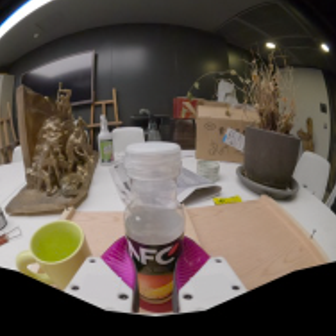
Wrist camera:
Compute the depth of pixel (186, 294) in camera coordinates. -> 61 millimetres
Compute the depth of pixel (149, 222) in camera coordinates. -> 94 millimetres
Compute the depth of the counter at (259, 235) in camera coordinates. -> 267 millimetres
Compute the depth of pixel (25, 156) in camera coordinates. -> 345 millimetres
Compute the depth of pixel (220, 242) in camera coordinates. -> 262 millimetres
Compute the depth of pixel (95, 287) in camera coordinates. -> 60 millimetres
